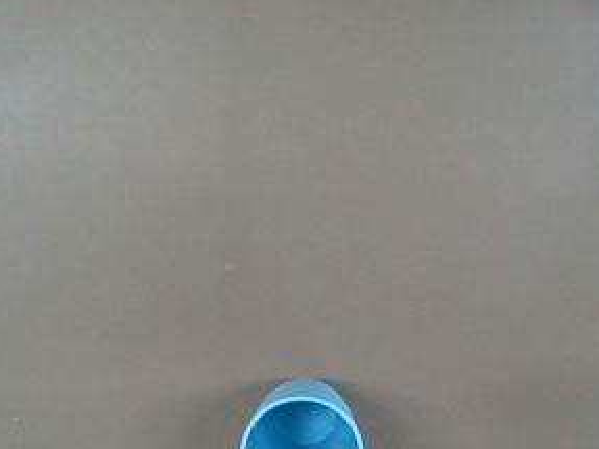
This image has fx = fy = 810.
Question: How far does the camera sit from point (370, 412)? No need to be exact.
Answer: 0.60 m.

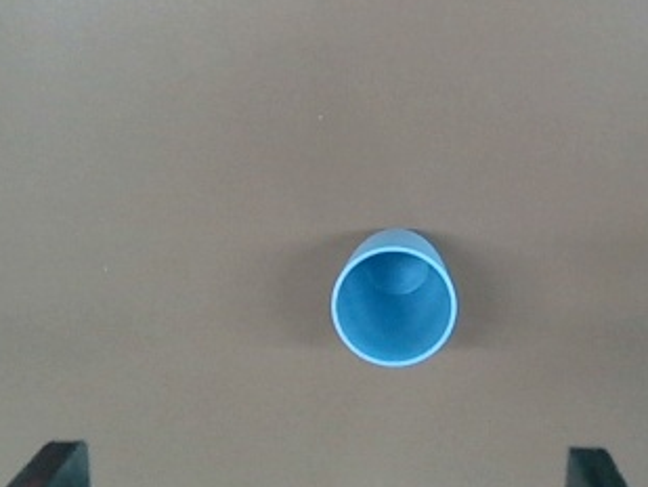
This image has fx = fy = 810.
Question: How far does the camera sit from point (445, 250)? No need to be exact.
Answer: 0.61 m.

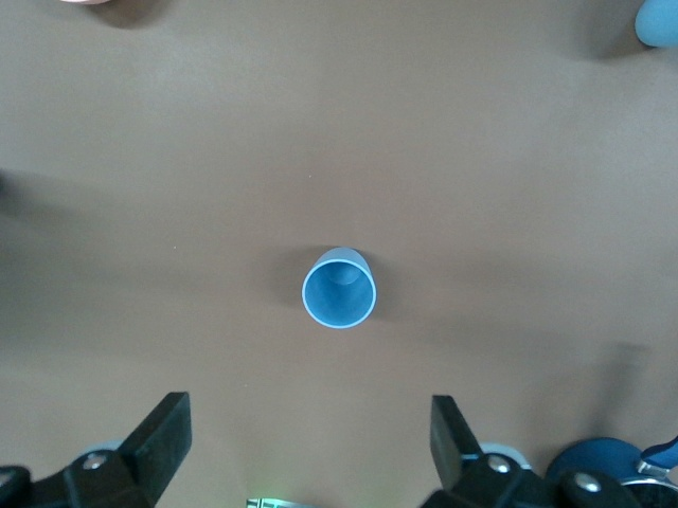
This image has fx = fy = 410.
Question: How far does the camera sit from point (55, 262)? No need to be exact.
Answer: 0.55 m.

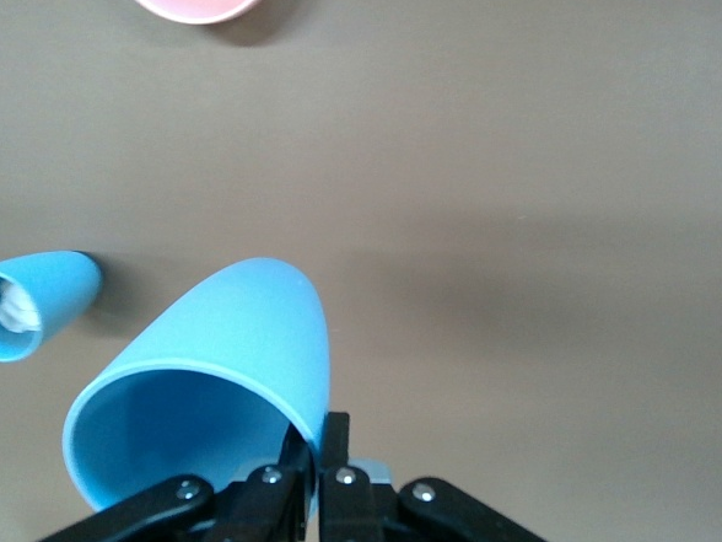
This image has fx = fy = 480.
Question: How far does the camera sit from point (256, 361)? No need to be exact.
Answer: 0.13 m.

